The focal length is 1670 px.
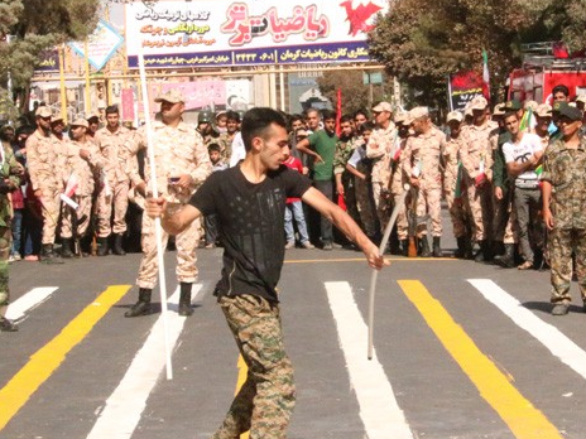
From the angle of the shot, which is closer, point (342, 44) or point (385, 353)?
point (385, 353)

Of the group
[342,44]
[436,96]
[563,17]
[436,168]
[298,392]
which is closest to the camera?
[298,392]

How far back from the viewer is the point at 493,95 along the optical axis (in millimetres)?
48336

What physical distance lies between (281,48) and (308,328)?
6198 cm

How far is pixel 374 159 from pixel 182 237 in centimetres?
774

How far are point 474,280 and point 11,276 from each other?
5.67 meters

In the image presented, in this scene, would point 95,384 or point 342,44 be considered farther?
point 342,44

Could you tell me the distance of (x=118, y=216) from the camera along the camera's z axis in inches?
920

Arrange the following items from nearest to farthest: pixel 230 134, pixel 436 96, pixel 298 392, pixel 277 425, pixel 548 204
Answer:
pixel 277 425 → pixel 298 392 → pixel 548 204 → pixel 230 134 → pixel 436 96

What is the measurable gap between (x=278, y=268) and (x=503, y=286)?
907 centimetres

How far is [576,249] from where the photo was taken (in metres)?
14.9

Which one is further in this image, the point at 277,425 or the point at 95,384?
the point at 95,384

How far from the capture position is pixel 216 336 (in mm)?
13993

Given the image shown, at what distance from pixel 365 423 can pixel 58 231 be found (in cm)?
1347

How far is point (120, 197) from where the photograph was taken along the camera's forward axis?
76.4 ft

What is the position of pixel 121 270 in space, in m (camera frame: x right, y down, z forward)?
(-2.11, 0.63, 20.53)

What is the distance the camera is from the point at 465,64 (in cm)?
4858

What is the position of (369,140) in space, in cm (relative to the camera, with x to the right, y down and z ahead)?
(104, -107, 2260)

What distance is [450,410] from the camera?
34.0 ft

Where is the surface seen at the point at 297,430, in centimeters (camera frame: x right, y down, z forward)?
(3, 125, 984)

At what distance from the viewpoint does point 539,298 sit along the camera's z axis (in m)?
16.2

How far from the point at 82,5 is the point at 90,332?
34934mm

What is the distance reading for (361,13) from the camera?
75555 mm
